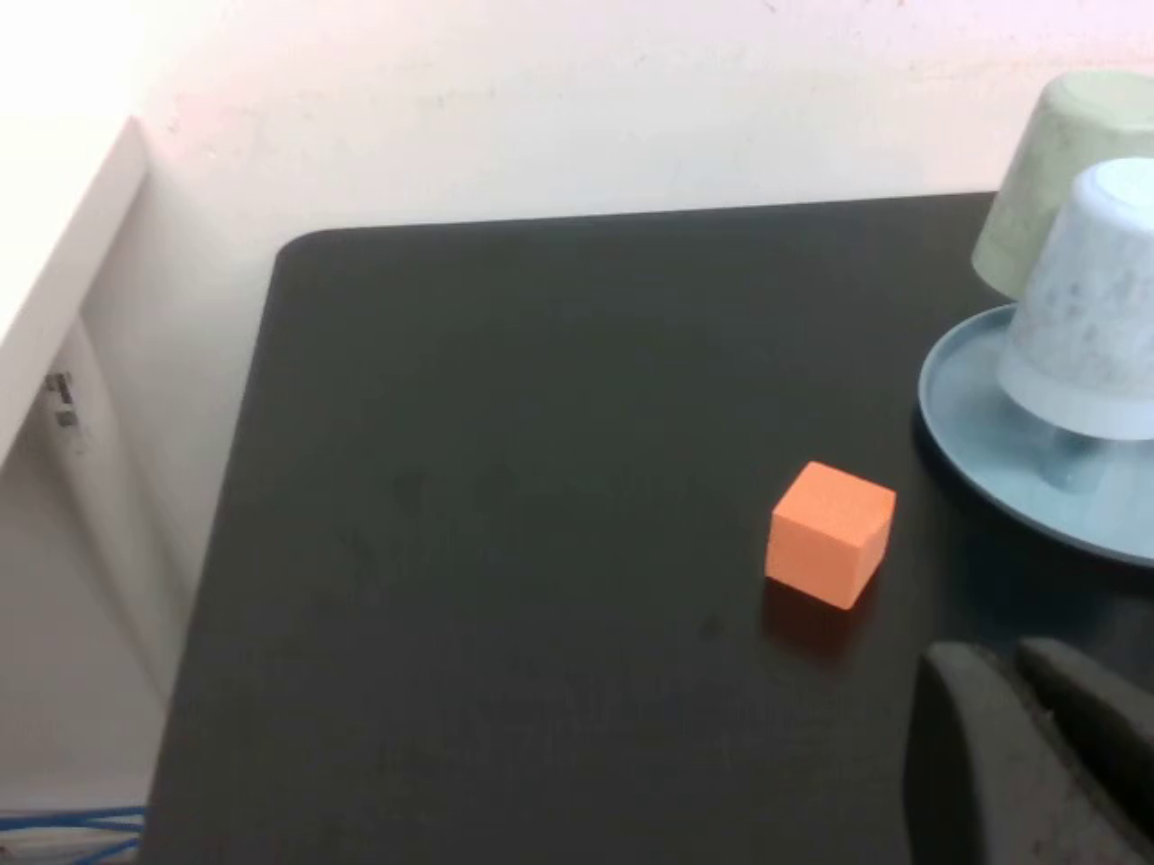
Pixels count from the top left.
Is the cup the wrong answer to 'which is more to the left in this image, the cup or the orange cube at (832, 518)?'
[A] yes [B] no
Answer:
A
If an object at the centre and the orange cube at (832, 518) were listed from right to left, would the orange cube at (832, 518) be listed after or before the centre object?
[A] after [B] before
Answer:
B
